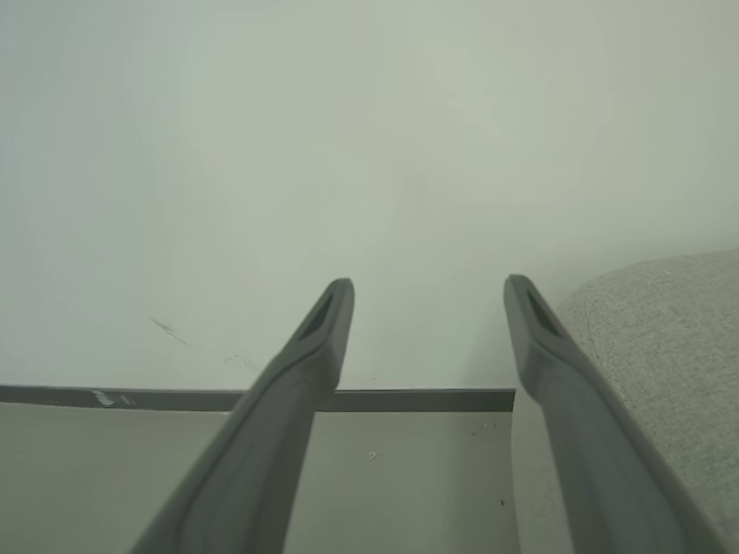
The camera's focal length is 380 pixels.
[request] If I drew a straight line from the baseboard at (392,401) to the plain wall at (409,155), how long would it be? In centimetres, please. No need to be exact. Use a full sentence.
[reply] Going straight from the baseboard at (392,401) to the plain wall at (409,155) covers 36 cm.
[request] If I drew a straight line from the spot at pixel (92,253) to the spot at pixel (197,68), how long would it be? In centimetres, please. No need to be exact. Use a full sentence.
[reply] Going straight from the spot at pixel (92,253) to the spot at pixel (197,68) covers 28 cm.
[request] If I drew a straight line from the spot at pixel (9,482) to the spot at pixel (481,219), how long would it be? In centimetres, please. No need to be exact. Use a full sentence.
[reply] Going straight from the spot at pixel (9,482) to the spot at pixel (481,219) covers 77 cm.
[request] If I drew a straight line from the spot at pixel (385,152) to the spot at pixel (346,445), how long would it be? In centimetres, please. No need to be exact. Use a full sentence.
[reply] Going straight from the spot at pixel (385,152) to the spot at pixel (346,445) covers 40 cm.
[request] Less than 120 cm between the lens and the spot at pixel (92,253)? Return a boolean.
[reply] True
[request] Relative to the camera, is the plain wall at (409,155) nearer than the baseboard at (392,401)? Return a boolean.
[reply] True
